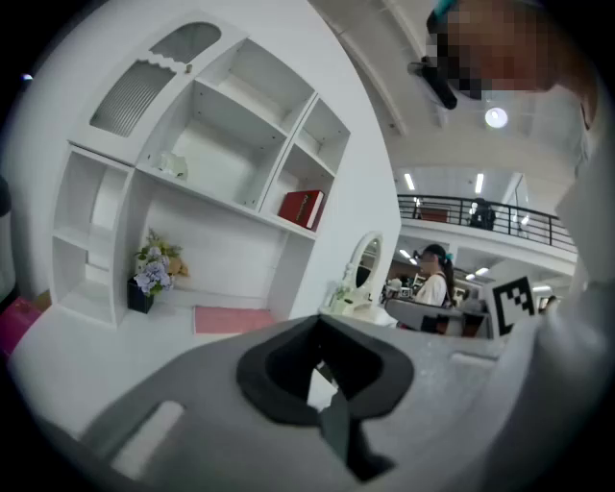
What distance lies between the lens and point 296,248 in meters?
0.791

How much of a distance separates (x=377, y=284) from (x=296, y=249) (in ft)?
5.155

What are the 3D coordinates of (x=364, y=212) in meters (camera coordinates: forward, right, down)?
(1.337, 0.512, -0.310)

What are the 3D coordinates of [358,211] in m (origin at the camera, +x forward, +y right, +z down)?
(1.268, 0.430, -0.301)

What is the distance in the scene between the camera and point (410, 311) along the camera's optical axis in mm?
144

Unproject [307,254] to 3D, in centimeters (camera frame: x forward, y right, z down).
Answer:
(73.0, -1.9, 4.7)

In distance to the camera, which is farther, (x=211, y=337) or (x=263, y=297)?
(x=263, y=297)

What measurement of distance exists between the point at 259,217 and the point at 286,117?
55.9 cm

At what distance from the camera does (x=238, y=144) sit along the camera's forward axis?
575 millimetres

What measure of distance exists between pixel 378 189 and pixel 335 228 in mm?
798

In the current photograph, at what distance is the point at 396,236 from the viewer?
212.5 cm

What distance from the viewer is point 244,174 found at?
637 millimetres

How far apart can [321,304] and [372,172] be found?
134.7 centimetres

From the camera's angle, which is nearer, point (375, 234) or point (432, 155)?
point (375, 234)

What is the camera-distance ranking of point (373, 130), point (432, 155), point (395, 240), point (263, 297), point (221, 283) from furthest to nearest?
point (432, 155)
point (395, 240)
point (373, 130)
point (263, 297)
point (221, 283)

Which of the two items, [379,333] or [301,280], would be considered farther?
[301,280]

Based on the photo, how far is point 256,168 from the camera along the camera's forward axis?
2.175ft

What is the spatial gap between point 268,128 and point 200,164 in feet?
1.129

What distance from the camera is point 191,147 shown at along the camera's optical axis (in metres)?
0.454

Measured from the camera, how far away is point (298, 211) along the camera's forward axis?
0.714 meters

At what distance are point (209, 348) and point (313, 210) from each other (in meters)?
0.651

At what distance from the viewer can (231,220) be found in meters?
0.644

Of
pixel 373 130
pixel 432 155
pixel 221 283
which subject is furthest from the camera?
pixel 432 155
